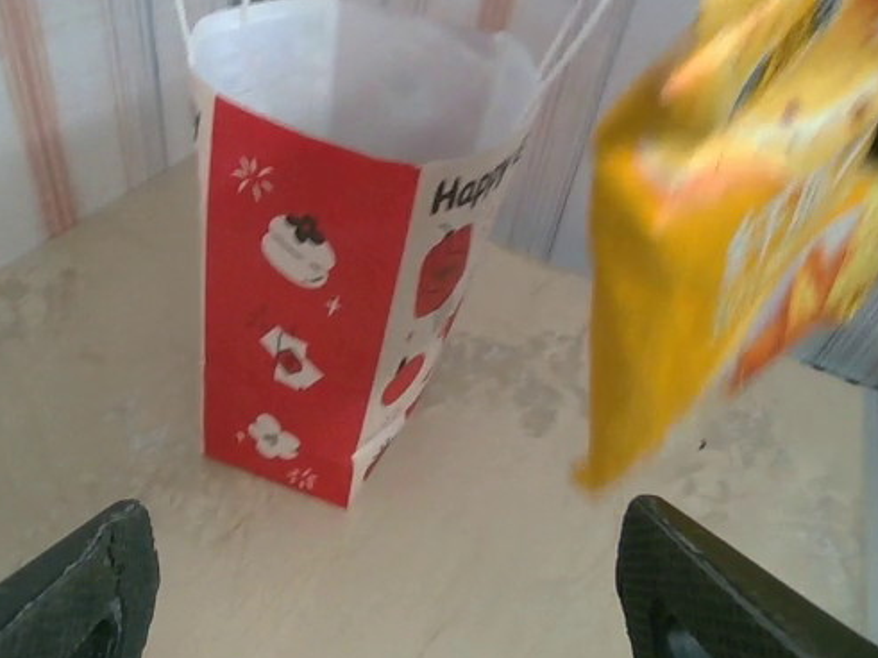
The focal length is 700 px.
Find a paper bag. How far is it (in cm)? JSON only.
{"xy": [315, 315], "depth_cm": 36.8}
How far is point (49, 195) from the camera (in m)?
0.627
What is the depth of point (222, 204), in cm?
35.5
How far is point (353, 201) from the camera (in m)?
0.322
